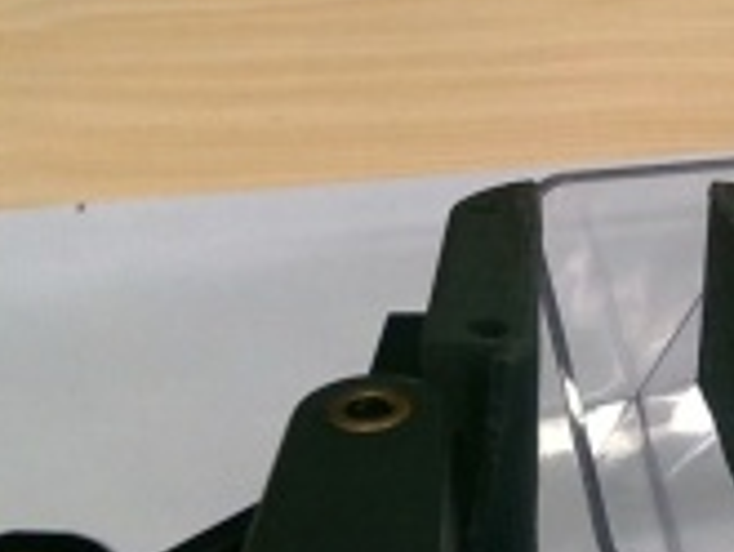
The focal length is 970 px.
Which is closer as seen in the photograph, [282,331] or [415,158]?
[282,331]

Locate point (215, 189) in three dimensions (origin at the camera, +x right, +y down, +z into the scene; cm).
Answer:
(-4.2, -2.5, 29.0)

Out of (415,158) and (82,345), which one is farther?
(415,158)

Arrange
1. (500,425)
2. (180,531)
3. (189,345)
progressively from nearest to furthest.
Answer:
(500,425), (180,531), (189,345)

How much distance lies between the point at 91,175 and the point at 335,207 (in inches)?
3.00

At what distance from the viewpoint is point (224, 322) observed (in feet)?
0.807

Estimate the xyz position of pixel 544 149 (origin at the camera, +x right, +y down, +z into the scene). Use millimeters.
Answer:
(56, -40, 297)

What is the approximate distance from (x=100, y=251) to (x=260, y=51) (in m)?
0.093

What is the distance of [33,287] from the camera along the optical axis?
0.826 feet

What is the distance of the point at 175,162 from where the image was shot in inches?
11.60

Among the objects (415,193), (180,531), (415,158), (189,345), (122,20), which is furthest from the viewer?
(122,20)

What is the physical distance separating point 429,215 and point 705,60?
0.410 feet

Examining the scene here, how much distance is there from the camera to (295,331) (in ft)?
0.803

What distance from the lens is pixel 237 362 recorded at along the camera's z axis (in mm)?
241

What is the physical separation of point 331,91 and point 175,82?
0.047 meters

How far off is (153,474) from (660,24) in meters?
0.219

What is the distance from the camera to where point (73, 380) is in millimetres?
240

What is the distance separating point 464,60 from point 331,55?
4.3 centimetres

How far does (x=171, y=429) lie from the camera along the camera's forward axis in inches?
9.19

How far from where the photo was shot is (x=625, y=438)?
0.226 metres

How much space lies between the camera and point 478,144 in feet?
0.975

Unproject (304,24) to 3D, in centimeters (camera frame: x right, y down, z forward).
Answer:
(-1.9, -8.1, 32.0)

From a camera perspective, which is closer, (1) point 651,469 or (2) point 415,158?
(1) point 651,469
